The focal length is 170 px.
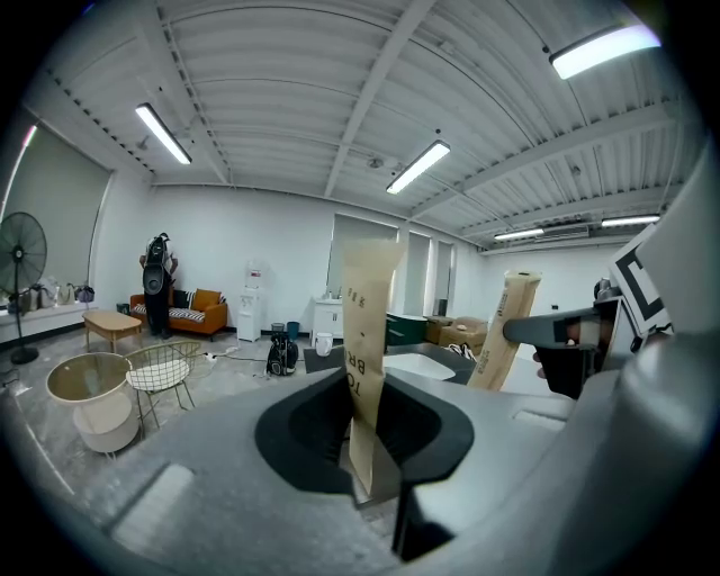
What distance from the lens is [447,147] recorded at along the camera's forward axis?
4.361 ft

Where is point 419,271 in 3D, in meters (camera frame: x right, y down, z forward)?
(1.511, -0.373, 4.145)

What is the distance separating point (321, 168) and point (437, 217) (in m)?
2.874

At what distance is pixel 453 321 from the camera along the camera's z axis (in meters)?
3.259

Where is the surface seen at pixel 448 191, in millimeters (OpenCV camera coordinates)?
(1563, -1663, 2560)

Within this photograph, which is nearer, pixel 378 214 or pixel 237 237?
pixel 237 237

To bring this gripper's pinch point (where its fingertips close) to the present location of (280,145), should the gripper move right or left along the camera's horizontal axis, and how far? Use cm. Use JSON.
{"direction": "left", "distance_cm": 110.5}

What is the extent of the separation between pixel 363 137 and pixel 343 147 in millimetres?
300

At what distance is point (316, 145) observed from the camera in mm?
1895

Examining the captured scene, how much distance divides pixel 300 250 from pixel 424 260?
301.3 centimetres

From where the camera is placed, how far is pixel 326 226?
3.250 metres

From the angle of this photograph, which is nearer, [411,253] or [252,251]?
[252,251]

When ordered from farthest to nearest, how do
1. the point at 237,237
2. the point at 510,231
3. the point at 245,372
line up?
the point at 510,231, the point at 237,237, the point at 245,372

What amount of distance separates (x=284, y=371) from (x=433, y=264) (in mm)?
4070

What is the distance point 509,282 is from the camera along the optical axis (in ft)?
0.536

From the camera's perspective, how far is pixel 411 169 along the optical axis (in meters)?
1.780

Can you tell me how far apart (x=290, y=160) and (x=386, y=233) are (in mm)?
2464

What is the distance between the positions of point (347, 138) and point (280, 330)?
3014 mm

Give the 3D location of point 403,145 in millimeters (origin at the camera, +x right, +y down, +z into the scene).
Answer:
(568, -1816, 1785)

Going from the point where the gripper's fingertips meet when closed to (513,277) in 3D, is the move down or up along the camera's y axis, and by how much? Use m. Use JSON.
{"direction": "up", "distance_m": 0.064}

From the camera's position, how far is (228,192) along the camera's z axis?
2.537 m

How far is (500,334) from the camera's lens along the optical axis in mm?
165

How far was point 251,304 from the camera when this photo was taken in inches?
97.69

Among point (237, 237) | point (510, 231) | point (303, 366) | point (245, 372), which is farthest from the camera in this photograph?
point (510, 231)

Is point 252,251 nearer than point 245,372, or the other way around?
point 245,372

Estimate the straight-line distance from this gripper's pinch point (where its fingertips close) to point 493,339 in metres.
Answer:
0.167

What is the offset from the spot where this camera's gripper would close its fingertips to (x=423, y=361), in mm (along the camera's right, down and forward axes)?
(336, 350, 724)
